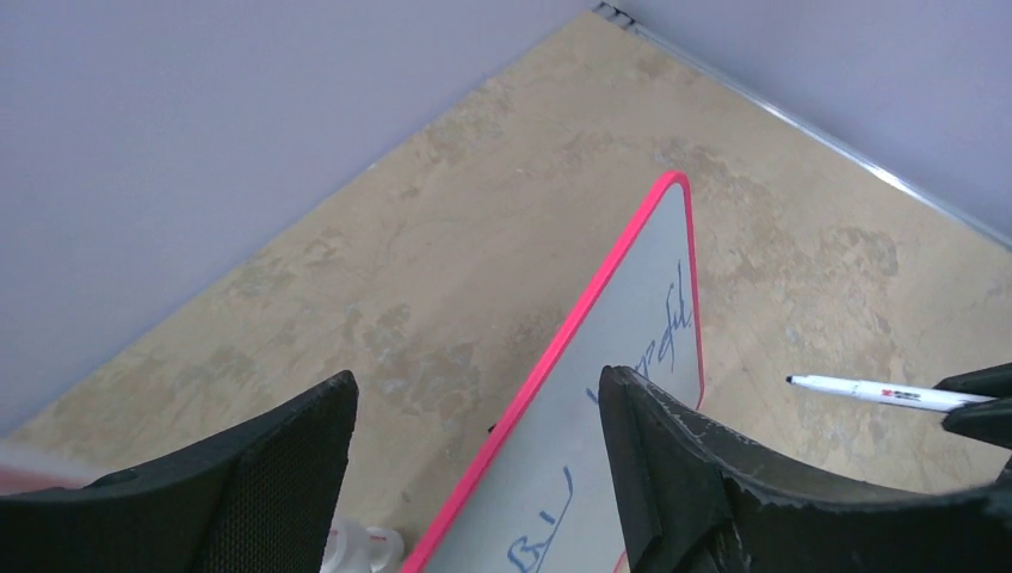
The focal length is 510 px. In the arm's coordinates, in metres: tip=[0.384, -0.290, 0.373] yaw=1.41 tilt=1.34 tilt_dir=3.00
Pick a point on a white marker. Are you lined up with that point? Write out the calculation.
White marker: pixel (939, 400)
Going straight down, the gripper lands at: (501, 423)
Error right in the picture ≈ 0.195 m
Error up in the picture ≈ 0.017 m
Picture right, in the arm's axes = (cos(yaw), sin(yaw)) = (cos(1.41), sin(1.41)) = (0.160, 0.987)
Picture up, in the arm's axes = (-sin(yaw), cos(yaw)) = (-0.987, 0.160)
Move = error right · picture right + error up · picture up = 0.195 · (0.160, 0.987) + 0.017 · (-0.987, 0.160) = (0.014, 0.195) m
Goal = tip + move = (0.384, -0.290) + (0.014, 0.195) = (0.398, -0.095) m
Length of the move = √(0.014² + 0.195²) = 0.196 m
Lined up (within 0.02 m)? 0.196 ≥ 0.02, so no
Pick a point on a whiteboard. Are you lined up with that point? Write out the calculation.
Whiteboard: pixel (529, 516)
Going straight down, the gripper lands at: (501, 423)
Error right in the picture ≈ 0.007 m
Error up in the picture ≈ -0.027 m
Picture right, in the arm's axes = (cos(yaw), sin(yaw)) = (cos(1.41), sin(1.41)) = (0.160, 0.987)
Picture up, in the arm's axes = (-sin(yaw), cos(yaw)) = (-0.987, 0.160)
Move = error right · picture right + error up · picture up = 0.007 · (0.160, 0.987) + (-0.027) · (-0.987, 0.160) = (0.028, 0.003) m
Goal = tip + move = (0.384, -0.290) + (0.028, 0.003) = (0.412, -0.287) m
Length of the move = √(0.028² + 0.003²) = 0.028 m
Lined up (within 0.02 m)? 0.028 ≥ 0.02, so no
